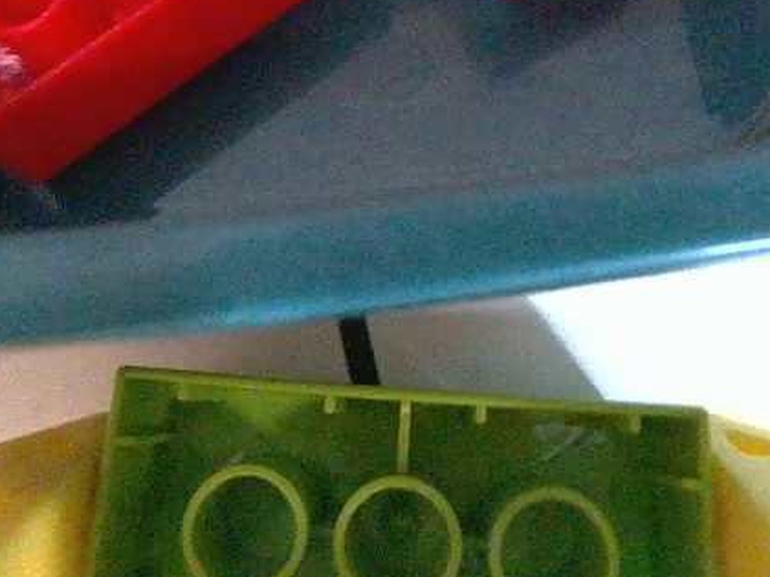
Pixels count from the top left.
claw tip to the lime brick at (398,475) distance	0.8 in.
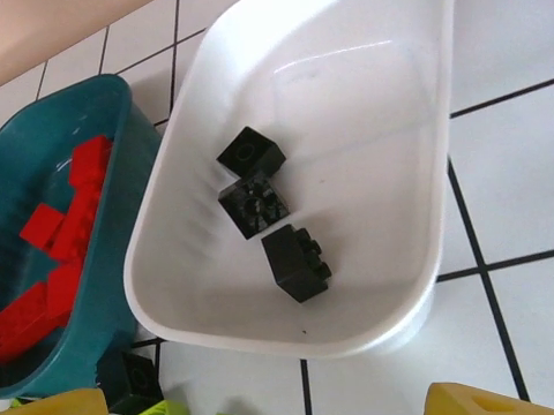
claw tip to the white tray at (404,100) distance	9.9 in.
